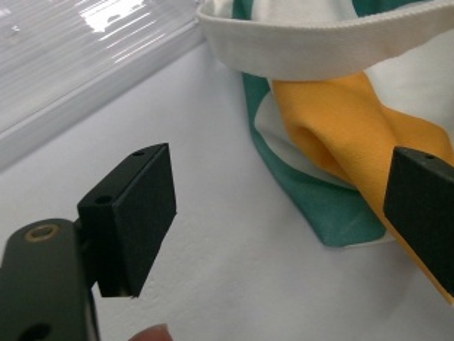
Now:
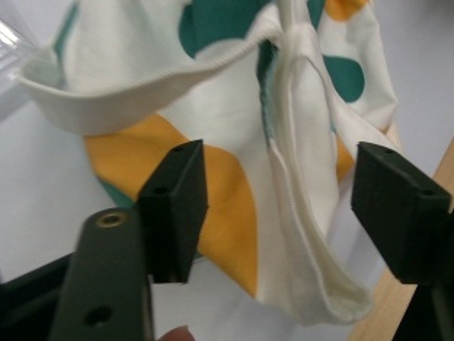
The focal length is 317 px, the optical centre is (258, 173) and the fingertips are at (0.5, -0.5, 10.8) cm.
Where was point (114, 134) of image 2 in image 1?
[323, 82]
